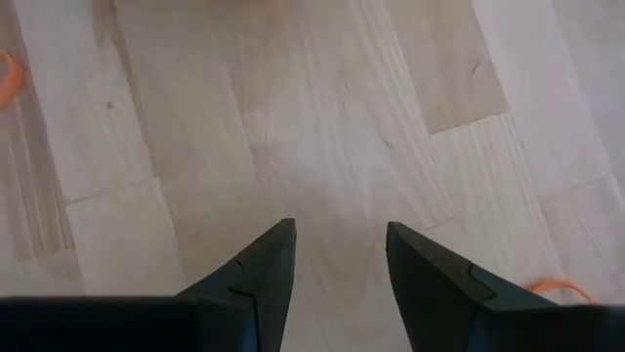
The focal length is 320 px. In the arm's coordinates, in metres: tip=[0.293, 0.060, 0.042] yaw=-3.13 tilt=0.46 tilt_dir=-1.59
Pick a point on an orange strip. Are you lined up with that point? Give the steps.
Orange strip: pixel (12, 84)
Going straight down, the gripper lands at: (334, 224)
Error right in the image: about -0.161 m
Error up in the image: about 0.068 m
Image right, in the arm's axes = (cos(yaw), sin(yaw)) = (cos(-3.13), sin(-3.13)) = (-1.000, -0.012)
Image up, in the arm's axes = (-sin(yaw), cos(yaw)) = (0.012, -1.000)
Move = error right * image right + error up * image up = -0.161 * (-1.000, -0.012) + 0.068 * (0.012, -1.000) = (0.162, -0.066) m
Goal = tip + move = (0.293, 0.060) + (0.162, -0.066) = (0.455, -0.006) m
Distance to move = sqrt(0.162^2 + (-0.066)^2) = 0.175 m
Lined up (within 0.02 m)? 0.175 >= 0.02, so no
